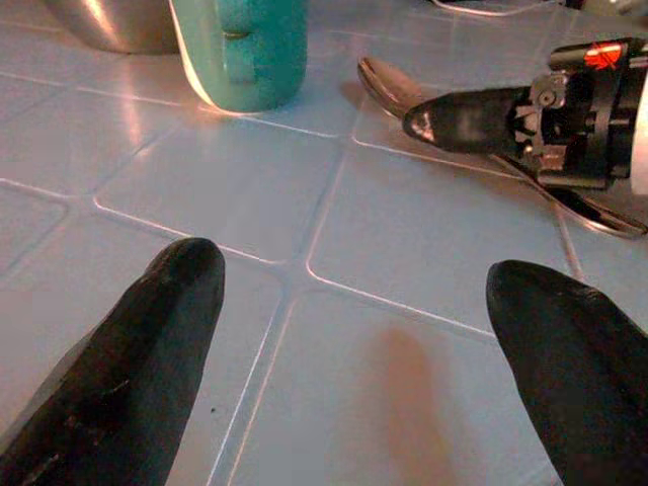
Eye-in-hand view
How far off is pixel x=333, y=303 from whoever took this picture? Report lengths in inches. 5.6 in, roughly.
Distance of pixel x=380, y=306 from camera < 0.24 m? Yes
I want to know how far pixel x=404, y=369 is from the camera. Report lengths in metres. 0.123 m from the camera.
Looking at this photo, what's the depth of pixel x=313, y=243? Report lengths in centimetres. Its depth is about 16.4 cm.
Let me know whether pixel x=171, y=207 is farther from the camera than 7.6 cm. Yes
